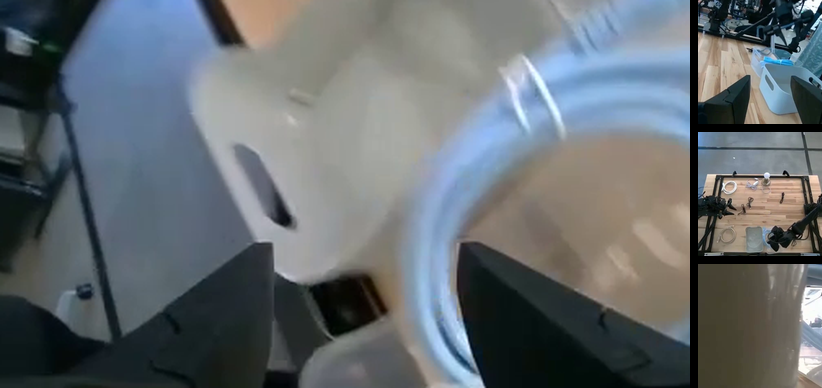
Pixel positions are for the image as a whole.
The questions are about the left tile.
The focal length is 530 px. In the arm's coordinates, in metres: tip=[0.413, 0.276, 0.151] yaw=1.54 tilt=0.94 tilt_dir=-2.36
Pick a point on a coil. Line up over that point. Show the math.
Coil: at (444, 302)
Going straight down, the gripper lands at: (608, 279)
Error right in the picture ≈ -0.031 m
Error up in the picture ≈ -0.009 m
Picture right, in the arm's axes = (cos(yaw), sin(yaw)) = (cos(1.54), sin(1.54)) = (0.031, 1.000)
Picture up, in the arm's axes = (-sin(yaw), cos(yaw)) = (-1.000, 0.031)
Move = error right · picture right + error up · picture up = -0.031 · (0.031, 1.000) + (-0.009) · (-1.000, 0.031) = (0.008, -0.031) m
Target = tip + move = (0.413, 0.276) + (0.008, -0.031) = (0.421, 0.245) m
Distance to move = √(0.008² + (-0.031)²) = 0.032 m
Lined up before moving (within 0.02 m)? 0.032 ≥ 0.02, so no
